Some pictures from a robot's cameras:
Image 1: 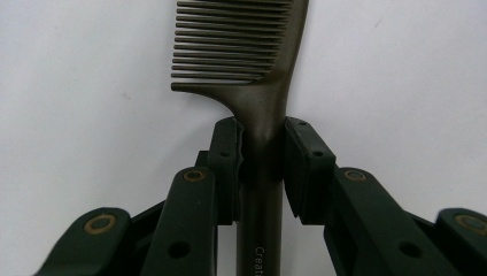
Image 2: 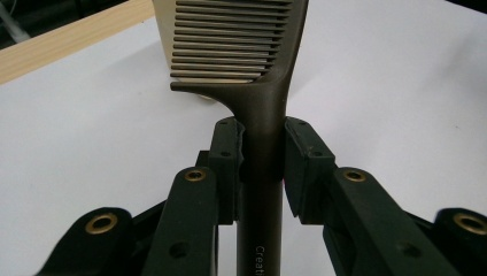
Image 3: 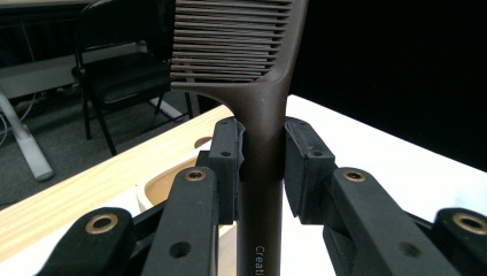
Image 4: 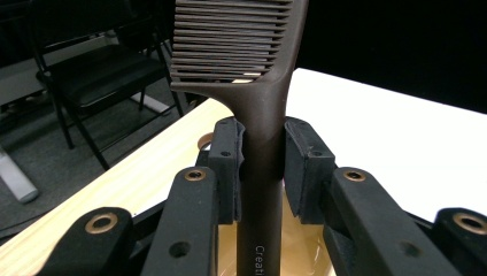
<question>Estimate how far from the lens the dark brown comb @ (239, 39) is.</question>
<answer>approx. 0.097 m</answer>
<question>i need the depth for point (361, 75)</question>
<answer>approx. 0.993 m</answer>
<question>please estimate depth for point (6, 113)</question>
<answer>approx. 1.435 m</answer>
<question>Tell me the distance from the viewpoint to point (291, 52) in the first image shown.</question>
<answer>approx. 0.085 m</answer>
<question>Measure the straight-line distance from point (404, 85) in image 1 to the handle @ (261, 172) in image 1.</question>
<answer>approx. 0.075 m</answer>
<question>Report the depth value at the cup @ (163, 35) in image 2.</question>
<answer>approx. 0.230 m</answer>
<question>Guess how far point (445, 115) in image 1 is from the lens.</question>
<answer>approx. 0.108 m</answer>
